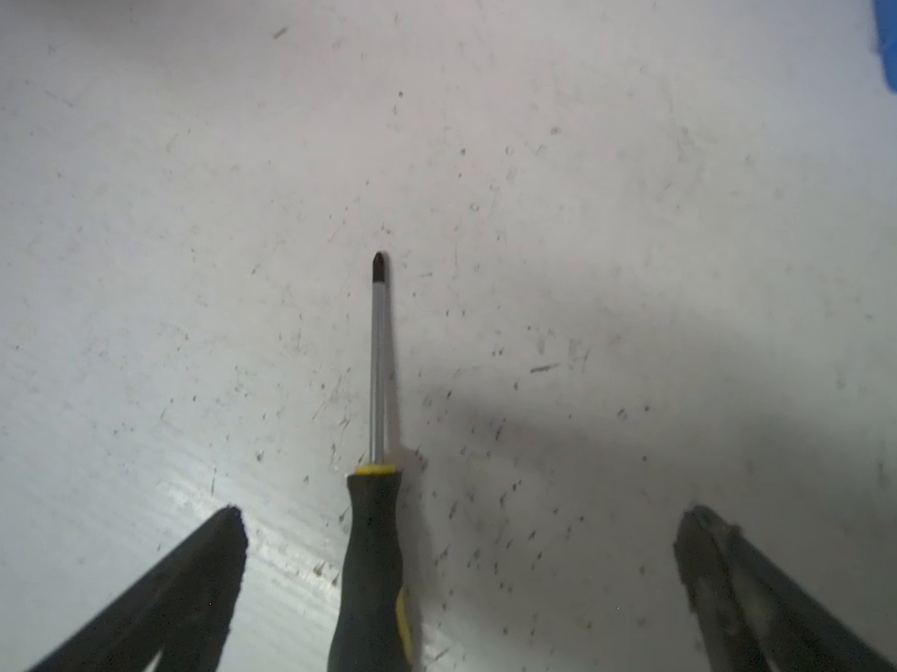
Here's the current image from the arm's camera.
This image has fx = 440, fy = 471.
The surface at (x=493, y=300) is 0.0 centimetres above the table.
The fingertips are 6.6 centimetres off the table.
